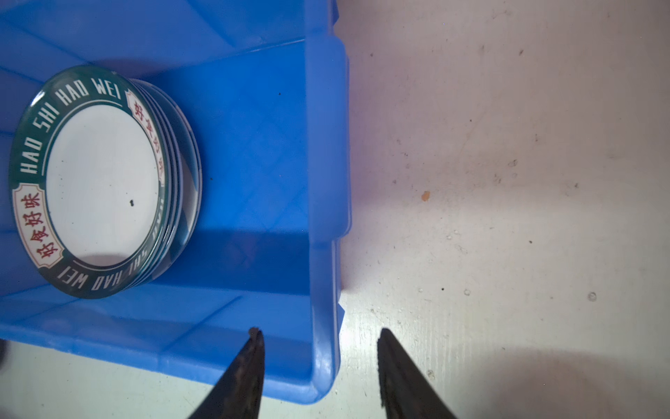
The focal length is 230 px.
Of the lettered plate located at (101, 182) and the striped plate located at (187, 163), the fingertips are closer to the striped plate.
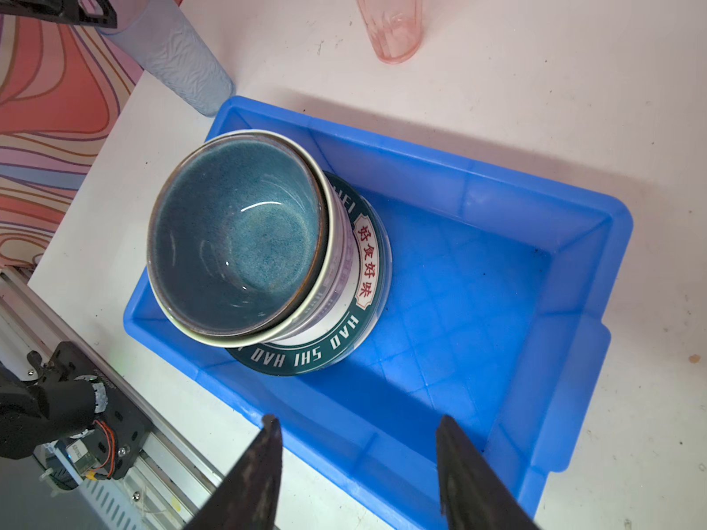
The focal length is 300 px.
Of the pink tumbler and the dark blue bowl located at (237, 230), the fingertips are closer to the dark blue bowl.
